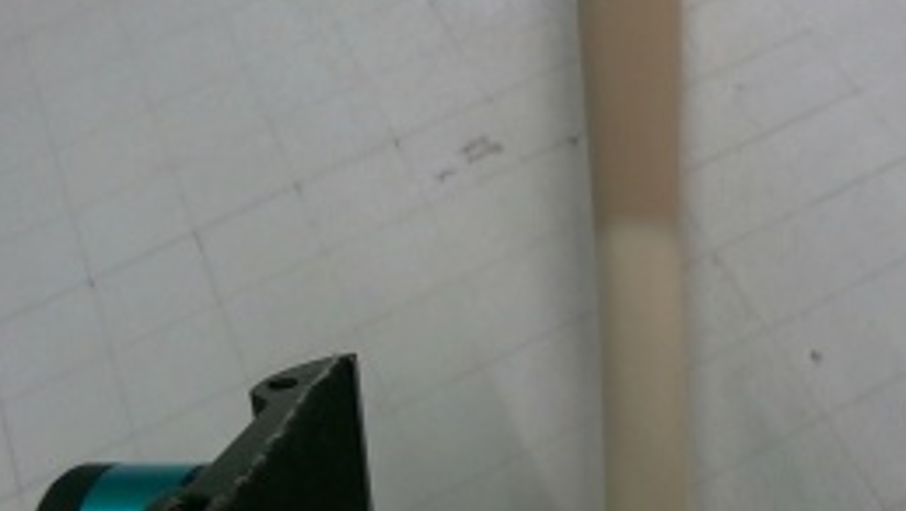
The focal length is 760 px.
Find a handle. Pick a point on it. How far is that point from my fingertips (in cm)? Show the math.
Where the fingertips would meet: pixel (623, 414), depth ≈ 11.2 cm
Handle: pixel (645, 302), depth ≈ 14.9 cm
Forward = object depth − fingertip depth = 14.9 − 11.2 = 3.7 cm
Right of the fingertips ≈ 0.7 cm
Down from the fingertips ≈ -2.0 cm
Distance = √(forward² + right² + down²) = √(3.7² + 0.7² + (-2.0)²) = 4.3 cm
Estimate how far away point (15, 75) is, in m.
0.187
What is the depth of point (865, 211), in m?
0.154
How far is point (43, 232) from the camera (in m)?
0.169
